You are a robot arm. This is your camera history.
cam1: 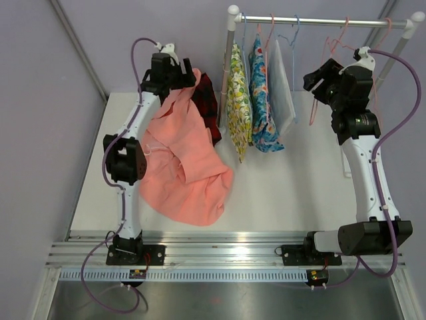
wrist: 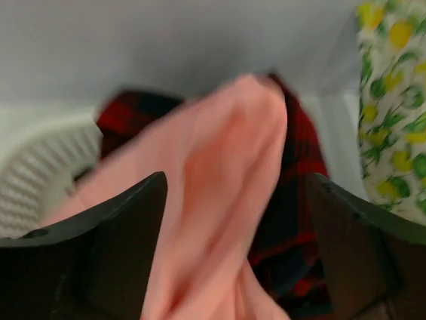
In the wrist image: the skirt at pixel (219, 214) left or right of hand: left
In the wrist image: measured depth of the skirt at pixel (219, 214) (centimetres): 20.1
